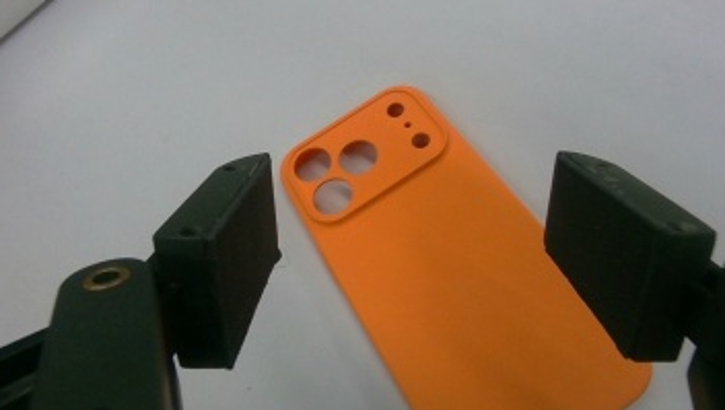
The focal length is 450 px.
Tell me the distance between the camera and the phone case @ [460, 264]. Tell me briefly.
Around 16.4 cm.
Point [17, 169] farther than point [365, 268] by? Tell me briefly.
It's 8.8 cm farther away.
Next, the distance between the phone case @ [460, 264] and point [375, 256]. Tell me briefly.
My estimate is 3.2 cm.
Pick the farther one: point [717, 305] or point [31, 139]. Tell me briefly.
Point [31, 139] is farther.
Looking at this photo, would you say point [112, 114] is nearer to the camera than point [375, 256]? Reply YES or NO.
NO.
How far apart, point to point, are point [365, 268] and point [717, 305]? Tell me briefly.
About 11.8 cm, straight-line.
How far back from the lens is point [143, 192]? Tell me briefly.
The camera is 22.9 cm from point [143, 192].
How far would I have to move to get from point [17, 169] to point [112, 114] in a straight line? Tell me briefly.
They're about 6.1 cm apart.
